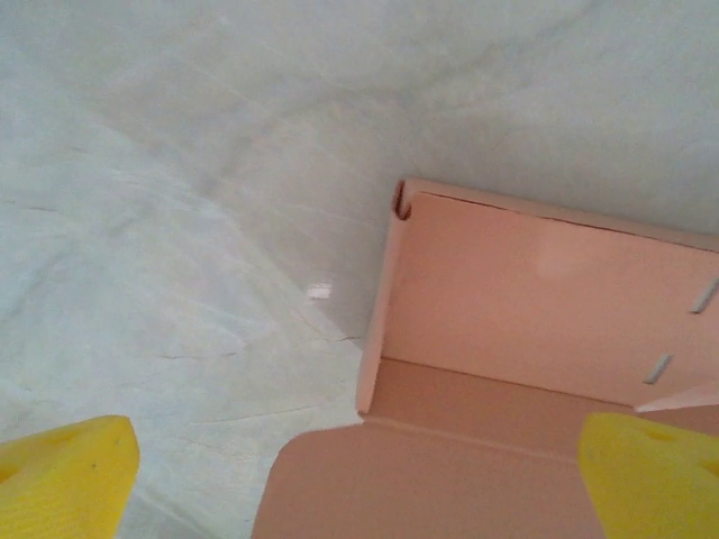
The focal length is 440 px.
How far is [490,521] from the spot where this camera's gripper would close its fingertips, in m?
0.11

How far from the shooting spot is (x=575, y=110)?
17.1 cm

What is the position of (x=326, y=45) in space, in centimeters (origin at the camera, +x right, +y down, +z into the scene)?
(-1.0, -8.8, 17.2)

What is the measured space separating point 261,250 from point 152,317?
8.3cm

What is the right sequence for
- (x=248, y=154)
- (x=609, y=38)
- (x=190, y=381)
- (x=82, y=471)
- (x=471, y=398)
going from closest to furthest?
(x=82, y=471)
(x=609, y=38)
(x=248, y=154)
(x=471, y=398)
(x=190, y=381)

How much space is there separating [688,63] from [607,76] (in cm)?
2.7

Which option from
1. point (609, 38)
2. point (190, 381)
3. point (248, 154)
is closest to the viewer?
point (609, 38)

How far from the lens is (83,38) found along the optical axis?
0.18m

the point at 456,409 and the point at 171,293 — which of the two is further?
the point at 171,293

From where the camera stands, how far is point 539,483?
18.5cm

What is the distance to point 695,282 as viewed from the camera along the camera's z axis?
0.648 ft

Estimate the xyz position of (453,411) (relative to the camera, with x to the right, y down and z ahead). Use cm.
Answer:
(4.9, 6.9, 21.5)

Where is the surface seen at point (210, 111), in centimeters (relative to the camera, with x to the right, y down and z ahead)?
(-6.1, -6.9, 18.9)

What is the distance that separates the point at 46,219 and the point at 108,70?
90mm

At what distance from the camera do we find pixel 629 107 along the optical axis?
0.551 feet

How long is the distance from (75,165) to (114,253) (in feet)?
0.15

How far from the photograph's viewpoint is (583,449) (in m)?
0.09

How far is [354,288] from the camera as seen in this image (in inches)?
8.74

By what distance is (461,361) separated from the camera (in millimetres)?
235

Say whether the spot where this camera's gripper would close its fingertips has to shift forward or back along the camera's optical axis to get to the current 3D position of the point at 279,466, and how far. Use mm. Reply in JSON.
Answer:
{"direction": "forward", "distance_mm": 89}

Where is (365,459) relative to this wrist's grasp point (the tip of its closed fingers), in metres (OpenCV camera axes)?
(0.005, 0.045, 0.093)

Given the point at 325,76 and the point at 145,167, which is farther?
the point at 145,167

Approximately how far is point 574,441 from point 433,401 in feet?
0.23

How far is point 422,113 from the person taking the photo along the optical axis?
179 mm

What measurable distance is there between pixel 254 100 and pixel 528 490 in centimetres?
19.9

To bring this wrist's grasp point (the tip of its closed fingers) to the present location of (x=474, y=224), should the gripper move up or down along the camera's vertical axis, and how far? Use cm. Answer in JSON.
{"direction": "up", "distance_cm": 5.6}

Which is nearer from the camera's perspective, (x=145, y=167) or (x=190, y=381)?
(x=145, y=167)
